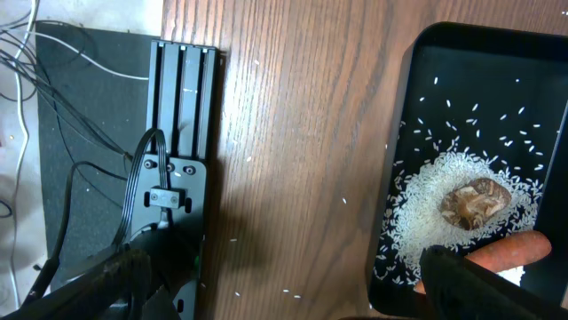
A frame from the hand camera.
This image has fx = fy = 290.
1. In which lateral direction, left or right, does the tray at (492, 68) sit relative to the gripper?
Going by the photo, right.
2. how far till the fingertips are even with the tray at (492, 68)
Estimated 210 mm.
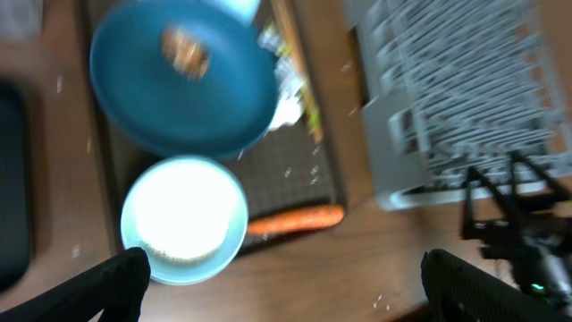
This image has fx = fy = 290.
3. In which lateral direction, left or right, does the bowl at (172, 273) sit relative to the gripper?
Going by the photo, left.
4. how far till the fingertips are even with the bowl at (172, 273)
Estimated 135 mm.
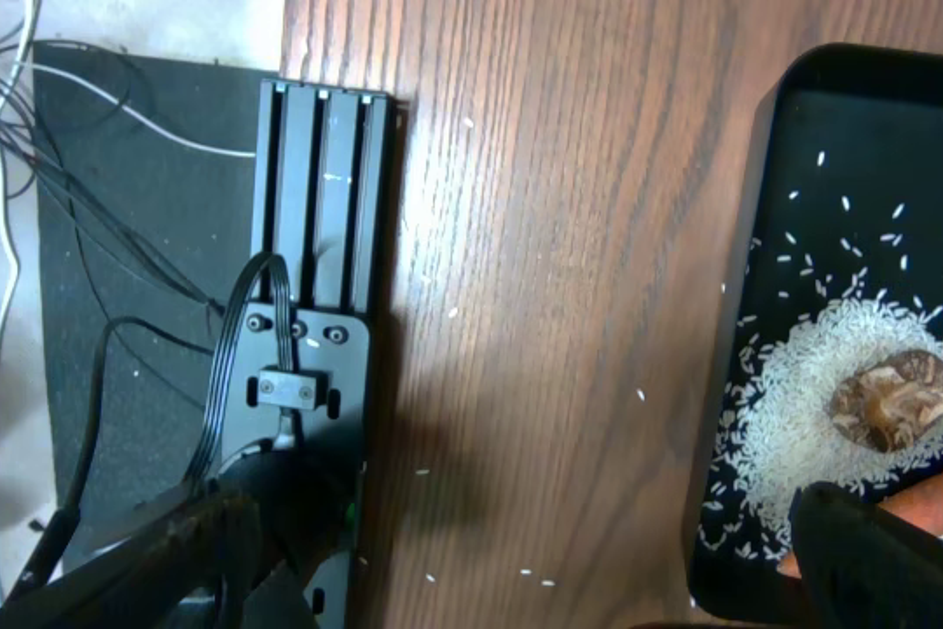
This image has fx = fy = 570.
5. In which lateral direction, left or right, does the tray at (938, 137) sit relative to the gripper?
Going by the photo, right.
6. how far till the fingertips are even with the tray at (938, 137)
Estimated 210 mm.
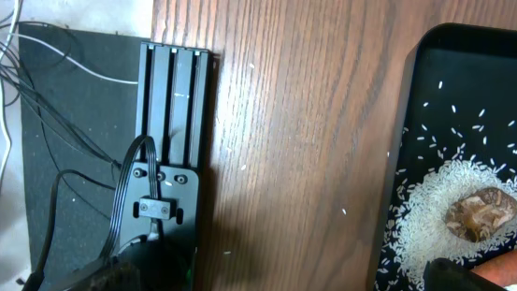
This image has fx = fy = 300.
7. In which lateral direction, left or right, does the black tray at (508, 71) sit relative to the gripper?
Going by the photo, right.
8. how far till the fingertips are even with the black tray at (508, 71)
Estimated 210 mm.
